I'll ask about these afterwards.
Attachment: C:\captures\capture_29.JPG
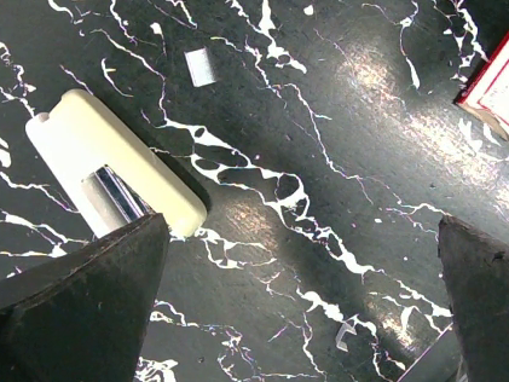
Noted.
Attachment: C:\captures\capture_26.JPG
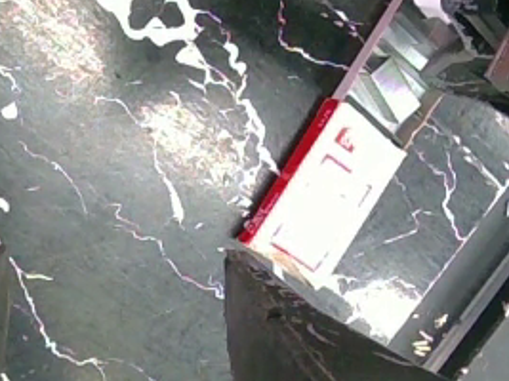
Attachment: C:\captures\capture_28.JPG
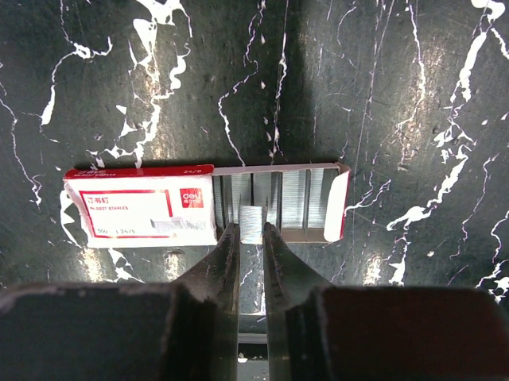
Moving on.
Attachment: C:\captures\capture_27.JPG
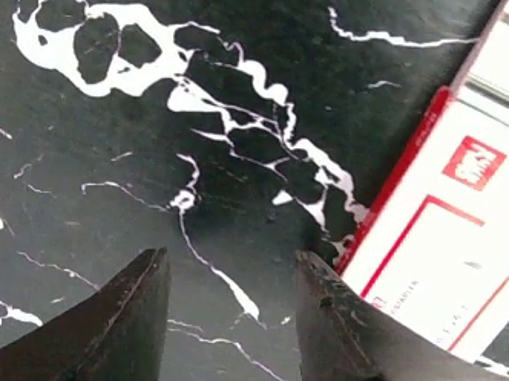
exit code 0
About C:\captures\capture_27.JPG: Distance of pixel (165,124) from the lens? roughly 5.8 inches
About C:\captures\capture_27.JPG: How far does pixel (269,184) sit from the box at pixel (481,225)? roughly 2.0 inches
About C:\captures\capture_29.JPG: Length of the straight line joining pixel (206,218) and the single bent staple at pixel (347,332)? roughly 4.5 inches
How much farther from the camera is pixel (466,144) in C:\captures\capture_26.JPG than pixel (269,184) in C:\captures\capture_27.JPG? 7.8 inches
